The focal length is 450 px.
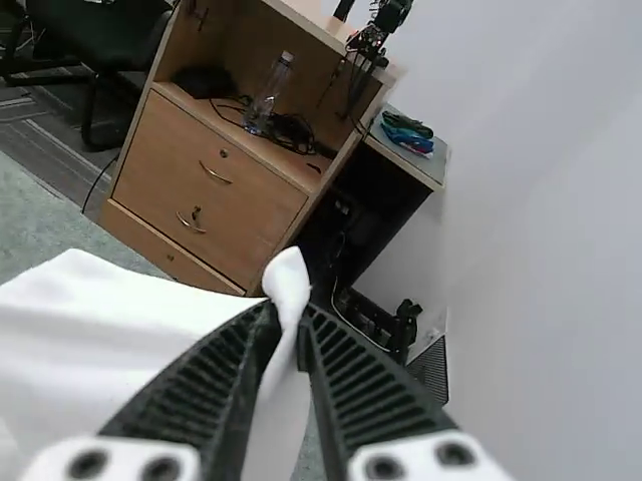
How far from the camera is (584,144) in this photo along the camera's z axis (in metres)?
1.320

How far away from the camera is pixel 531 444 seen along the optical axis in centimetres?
89.0

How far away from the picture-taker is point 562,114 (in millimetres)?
1373

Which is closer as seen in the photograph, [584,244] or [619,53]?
[584,244]

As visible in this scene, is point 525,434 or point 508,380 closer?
point 525,434

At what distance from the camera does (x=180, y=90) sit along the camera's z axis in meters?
1.296

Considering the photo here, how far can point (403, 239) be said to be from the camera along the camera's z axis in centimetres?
172.0

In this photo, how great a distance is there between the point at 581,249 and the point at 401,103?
77.7 cm

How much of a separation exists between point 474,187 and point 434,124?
0.256 meters

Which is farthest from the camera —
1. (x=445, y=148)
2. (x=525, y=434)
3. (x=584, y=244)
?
(x=445, y=148)

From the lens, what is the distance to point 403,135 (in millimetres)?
1468

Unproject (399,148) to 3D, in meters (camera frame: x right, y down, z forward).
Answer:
(0.265, -0.268, 1.425)

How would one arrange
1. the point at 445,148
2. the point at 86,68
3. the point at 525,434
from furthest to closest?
the point at 86,68
the point at 445,148
the point at 525,434

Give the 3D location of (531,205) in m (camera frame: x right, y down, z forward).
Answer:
(0.679, -0.089, 1.437)

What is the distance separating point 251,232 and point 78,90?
128.7 cm

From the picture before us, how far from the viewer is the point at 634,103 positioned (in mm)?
1183

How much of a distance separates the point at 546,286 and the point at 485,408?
334 mm

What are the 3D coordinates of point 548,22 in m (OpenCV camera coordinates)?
(0.679, -0.617, 1.330)

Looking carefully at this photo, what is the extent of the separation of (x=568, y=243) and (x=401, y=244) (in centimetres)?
66.4

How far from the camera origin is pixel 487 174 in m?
1.528

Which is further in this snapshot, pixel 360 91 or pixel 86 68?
pixel 86 68

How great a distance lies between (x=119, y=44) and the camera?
5.440 feet

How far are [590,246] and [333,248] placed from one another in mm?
910
